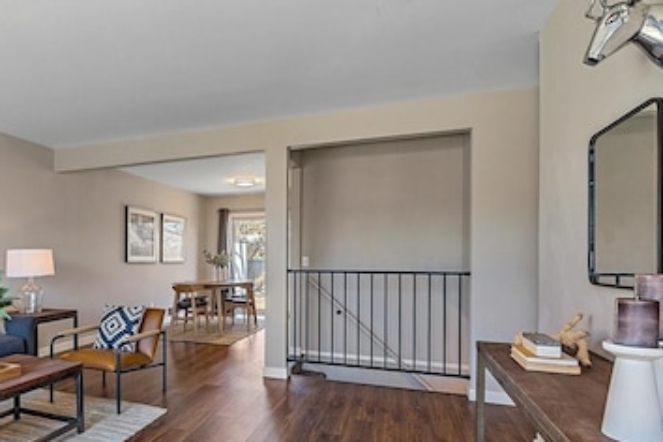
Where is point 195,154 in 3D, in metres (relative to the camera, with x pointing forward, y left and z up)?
(4.45, 1.47, 0.68)

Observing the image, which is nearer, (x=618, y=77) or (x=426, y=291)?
(x=618, y=77)

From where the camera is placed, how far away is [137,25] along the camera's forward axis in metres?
2.47

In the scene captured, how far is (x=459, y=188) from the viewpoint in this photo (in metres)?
5.13

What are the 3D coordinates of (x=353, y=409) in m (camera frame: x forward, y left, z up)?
(3.31, -0.13, -1.46)

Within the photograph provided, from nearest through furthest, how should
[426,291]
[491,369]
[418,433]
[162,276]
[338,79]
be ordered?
[491,369]
[418,433]
[338,79]
[426,291]
[162,276]

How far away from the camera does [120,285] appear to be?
597 centimetres

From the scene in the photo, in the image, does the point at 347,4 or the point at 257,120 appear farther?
the point at 257,120

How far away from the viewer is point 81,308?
5028 millimetres

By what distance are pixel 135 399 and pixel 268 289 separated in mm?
1589

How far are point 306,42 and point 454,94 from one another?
158cm

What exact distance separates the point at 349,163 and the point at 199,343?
2.98 meters

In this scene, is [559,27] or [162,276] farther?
[162,276]

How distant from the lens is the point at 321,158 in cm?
548

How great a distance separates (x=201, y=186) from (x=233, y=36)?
5345 mm

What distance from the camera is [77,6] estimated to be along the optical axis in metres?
2.22

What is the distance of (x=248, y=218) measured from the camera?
8883mm

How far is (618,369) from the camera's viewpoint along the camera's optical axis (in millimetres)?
1065

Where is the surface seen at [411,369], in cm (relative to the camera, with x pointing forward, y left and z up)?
(480, -78, -163)

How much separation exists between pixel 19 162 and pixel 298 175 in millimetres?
3174

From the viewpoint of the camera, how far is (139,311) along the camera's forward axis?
3279mm

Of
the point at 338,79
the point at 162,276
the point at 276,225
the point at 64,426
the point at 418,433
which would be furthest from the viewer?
the point at 162,276

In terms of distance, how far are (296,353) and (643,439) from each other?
14.6ft
